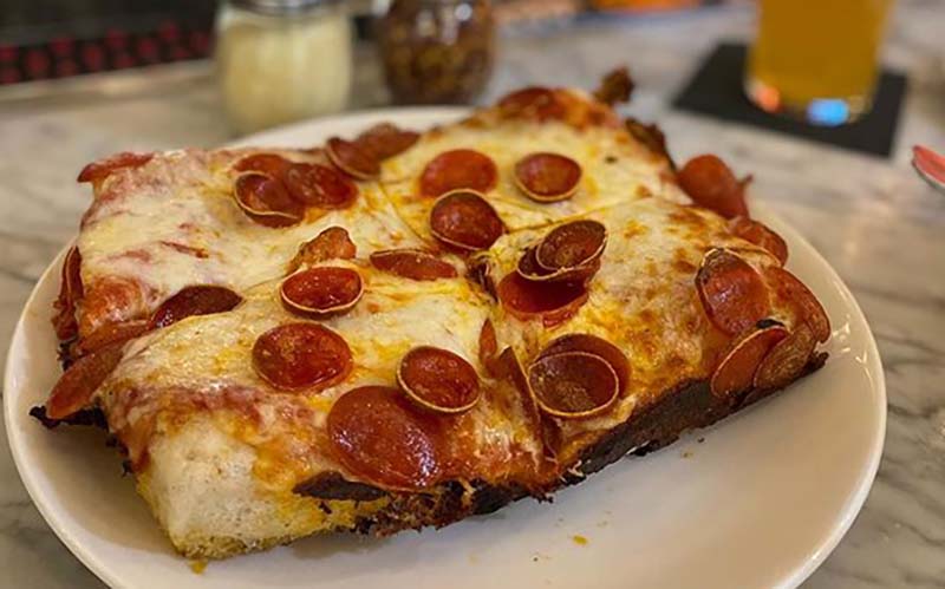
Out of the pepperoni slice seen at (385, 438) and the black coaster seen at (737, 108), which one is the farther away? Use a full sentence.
Measured from the camera, the farther of the pepperoni slice seen at (385, 438) and the black coaster seen at (737, 108) is the black coaster.
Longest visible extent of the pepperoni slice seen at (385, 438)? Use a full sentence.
The overall length of the pepperoni slice seen at (385, 438) works out to 3.8 cm.
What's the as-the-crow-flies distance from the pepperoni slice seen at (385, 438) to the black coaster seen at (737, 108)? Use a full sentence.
The straight-line distance between the pepperoni slice seen at (385, 438) and the black coaster seen at (737, 108) is 41.9 cm.
